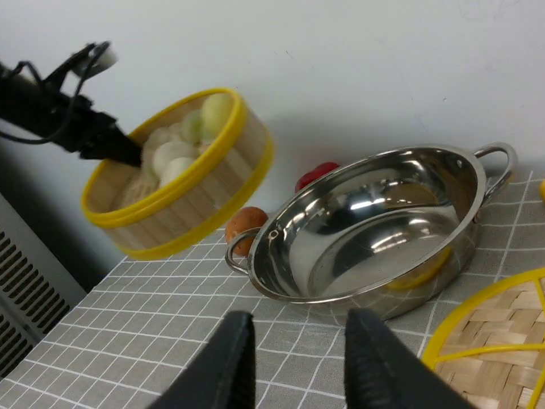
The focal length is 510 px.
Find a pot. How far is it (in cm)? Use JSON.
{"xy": [372, 228], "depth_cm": 65.0}
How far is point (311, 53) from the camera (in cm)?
63.9
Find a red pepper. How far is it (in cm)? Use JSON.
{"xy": [316, 173], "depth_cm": 72.8}
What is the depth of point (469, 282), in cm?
49.4
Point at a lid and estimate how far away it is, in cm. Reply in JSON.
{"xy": [530, 341], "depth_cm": 37.5}
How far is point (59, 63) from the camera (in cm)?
87.0
